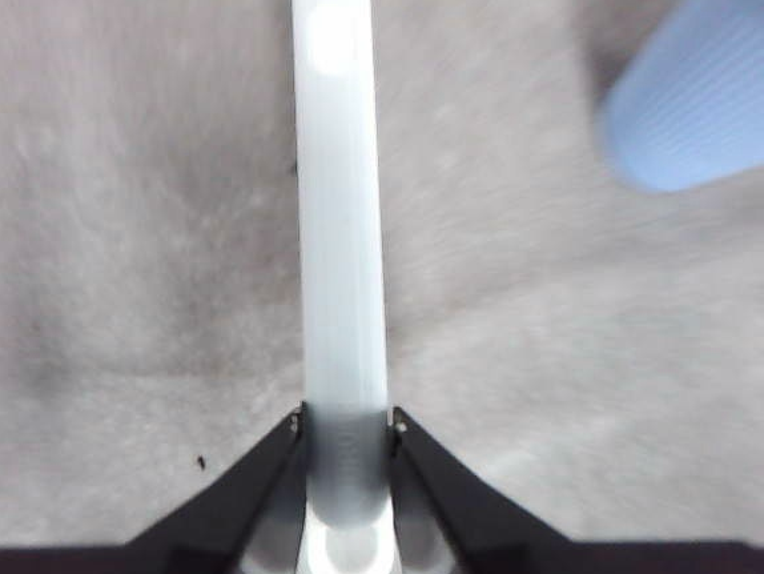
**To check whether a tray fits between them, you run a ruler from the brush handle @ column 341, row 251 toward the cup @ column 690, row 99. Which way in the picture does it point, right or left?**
Right

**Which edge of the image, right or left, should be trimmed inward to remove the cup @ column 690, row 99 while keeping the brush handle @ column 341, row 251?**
Right

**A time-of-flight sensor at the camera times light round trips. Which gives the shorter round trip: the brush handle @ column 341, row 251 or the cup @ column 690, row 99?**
The brush handle

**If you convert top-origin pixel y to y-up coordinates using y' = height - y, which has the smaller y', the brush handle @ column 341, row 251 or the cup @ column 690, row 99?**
The brush handle

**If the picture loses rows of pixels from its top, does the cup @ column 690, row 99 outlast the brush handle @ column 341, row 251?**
No

